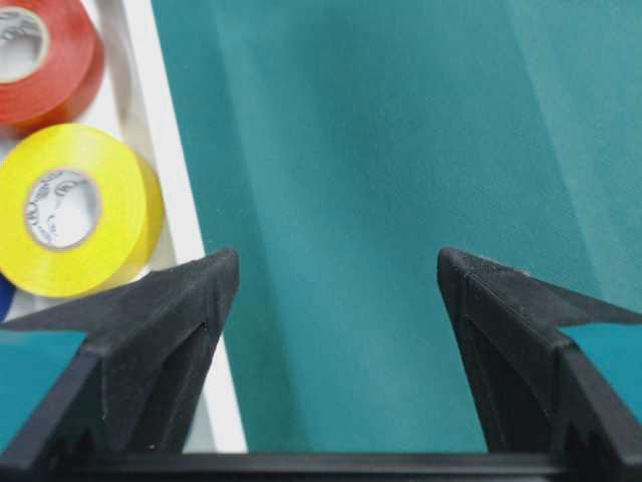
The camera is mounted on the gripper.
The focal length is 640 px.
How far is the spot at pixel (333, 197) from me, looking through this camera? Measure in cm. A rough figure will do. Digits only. 27
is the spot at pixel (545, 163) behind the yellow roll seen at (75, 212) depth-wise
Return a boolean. false
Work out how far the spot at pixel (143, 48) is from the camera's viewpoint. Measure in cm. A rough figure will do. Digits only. 25
